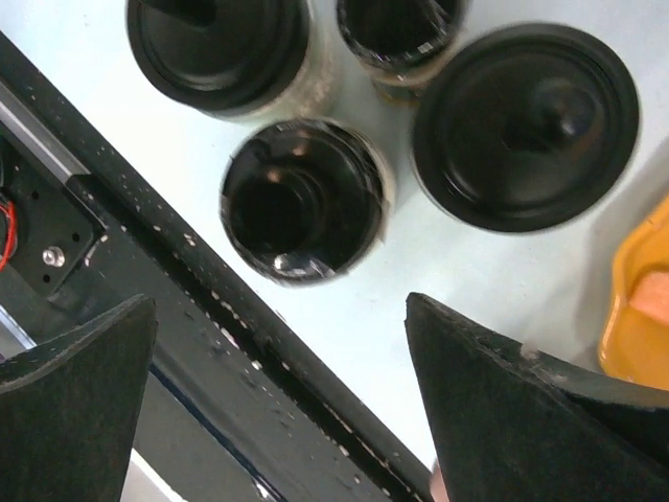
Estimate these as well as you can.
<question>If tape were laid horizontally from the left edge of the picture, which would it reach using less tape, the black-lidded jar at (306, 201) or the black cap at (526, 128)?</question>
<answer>the black-lidded jar</answer>
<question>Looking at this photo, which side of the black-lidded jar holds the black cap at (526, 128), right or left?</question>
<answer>right</answer>
